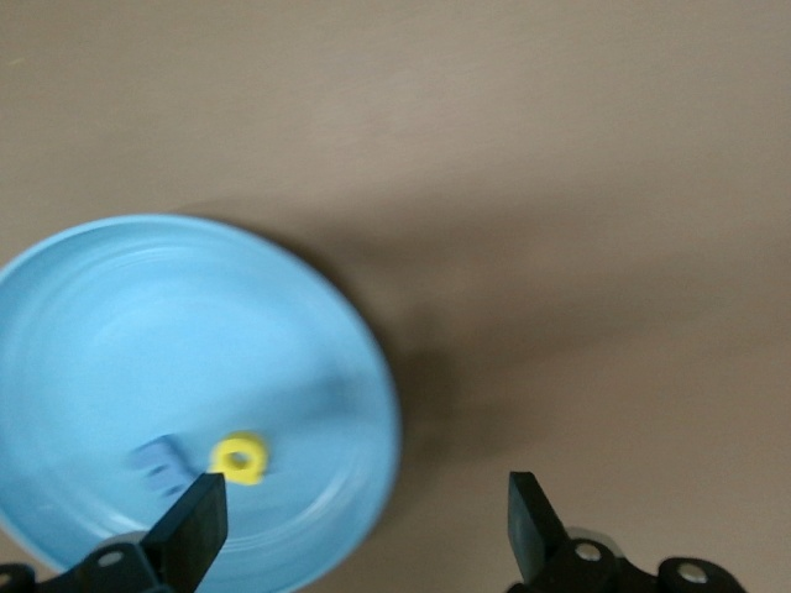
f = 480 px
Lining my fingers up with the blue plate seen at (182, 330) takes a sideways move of 0.091 meters to the left.
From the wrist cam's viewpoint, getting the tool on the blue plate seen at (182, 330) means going up.
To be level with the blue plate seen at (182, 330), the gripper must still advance 0.061 meters.
